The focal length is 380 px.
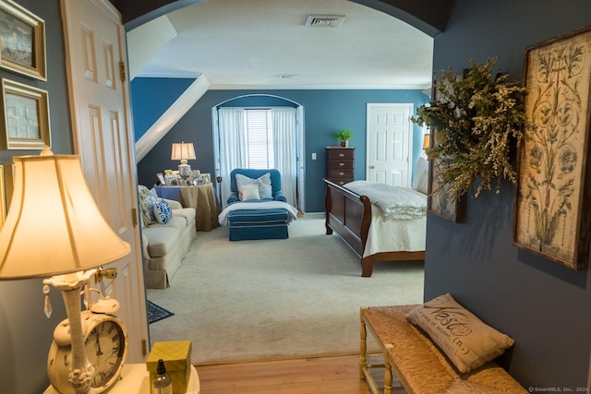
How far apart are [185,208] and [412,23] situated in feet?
13.7

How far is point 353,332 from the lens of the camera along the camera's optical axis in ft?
9.41

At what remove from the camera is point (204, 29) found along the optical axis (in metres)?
3.30

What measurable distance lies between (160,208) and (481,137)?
12.3ft

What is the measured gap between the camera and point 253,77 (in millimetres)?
5977

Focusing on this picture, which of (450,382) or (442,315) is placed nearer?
(450,382)

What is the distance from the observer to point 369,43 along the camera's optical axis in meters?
3.92

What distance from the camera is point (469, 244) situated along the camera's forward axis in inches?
76.5

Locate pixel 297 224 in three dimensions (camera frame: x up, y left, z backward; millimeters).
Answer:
(-478, -40, -6535)

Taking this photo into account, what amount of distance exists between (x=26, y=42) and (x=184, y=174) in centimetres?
507

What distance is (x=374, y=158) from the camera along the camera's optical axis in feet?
24.0

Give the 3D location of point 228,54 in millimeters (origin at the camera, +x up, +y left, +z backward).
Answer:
(1618, 762, -4309)

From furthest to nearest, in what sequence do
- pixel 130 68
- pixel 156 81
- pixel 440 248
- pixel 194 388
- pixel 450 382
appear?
pixel 156 81 → pixel 130 68 → pixel 440 248 → pixel 450 382 → pixel 194 388

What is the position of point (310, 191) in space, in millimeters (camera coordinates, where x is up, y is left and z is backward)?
(105, -290, -7207)

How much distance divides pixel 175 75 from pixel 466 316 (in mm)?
4842

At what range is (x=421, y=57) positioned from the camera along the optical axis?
4.70m

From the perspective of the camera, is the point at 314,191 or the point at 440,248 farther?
the point at 314,191

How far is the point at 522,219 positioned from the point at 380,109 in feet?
19.7

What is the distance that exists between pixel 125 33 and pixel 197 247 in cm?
356

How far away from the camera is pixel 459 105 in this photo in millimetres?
1715

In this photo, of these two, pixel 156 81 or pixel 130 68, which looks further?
pixel 156 81

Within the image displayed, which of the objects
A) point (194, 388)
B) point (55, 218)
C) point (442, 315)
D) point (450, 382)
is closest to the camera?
point (55, 218)

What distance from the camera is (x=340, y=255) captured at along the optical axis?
4.81 m
